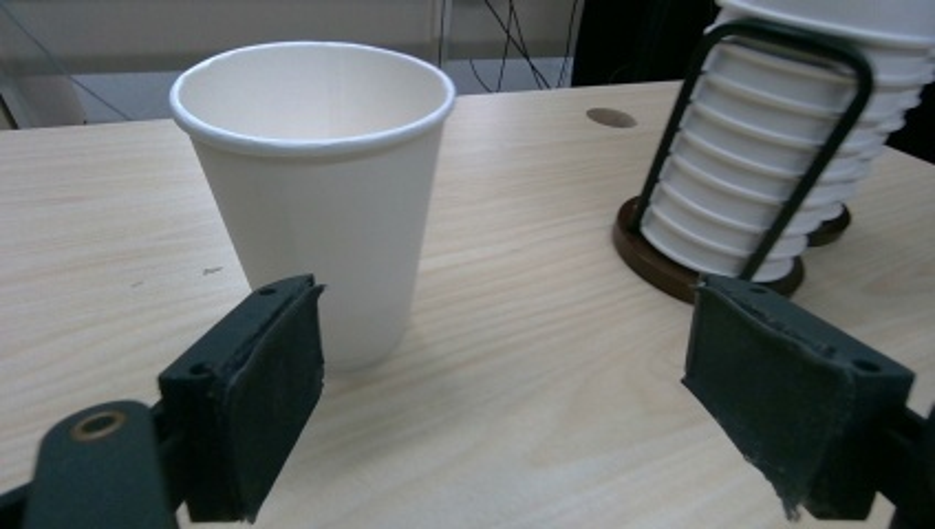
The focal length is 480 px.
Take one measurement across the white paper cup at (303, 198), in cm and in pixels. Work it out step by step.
Real span ~ 6.8 cm
Opposite edges: (209, 178), (424, 224)
Span in the image = sqrt((424 - 209)**2 + (224 - 178)**2) = 220 px
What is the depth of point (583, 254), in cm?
28.0
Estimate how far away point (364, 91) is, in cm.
18.6
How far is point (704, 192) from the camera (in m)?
0.23
